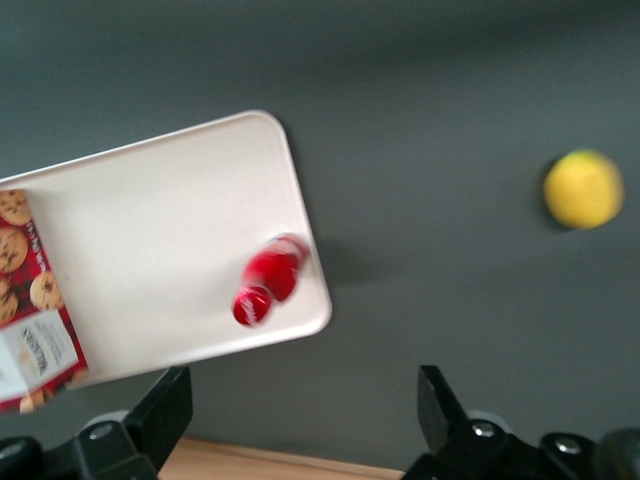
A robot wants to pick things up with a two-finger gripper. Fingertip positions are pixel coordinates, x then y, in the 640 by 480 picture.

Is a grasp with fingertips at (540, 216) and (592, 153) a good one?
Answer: Yes

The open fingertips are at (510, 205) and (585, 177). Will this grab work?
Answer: No

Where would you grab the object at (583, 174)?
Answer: [[559, 229], [592, 153]]

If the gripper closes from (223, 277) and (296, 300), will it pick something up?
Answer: Yes

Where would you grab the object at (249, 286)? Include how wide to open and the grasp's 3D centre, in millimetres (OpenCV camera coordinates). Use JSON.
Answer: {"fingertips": [[250, 259], [274, 330]], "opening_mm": 63, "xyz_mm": [-50, 45, 313]}

